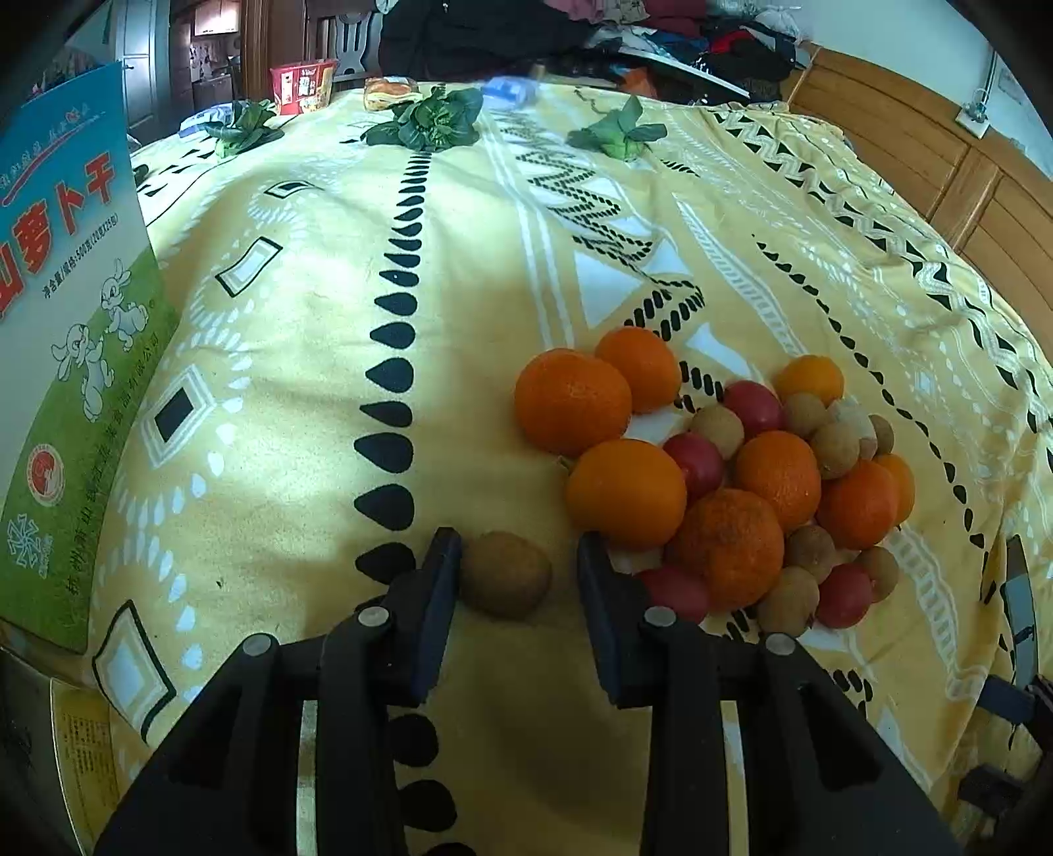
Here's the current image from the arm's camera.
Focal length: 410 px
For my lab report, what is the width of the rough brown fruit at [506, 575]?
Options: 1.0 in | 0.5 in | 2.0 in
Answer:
1.0 in
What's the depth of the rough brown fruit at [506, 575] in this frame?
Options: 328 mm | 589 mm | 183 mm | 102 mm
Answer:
102 mm
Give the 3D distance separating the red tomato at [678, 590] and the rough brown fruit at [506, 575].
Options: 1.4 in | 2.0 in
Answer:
2.0 in
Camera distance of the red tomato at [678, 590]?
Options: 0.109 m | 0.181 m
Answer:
0.109 m
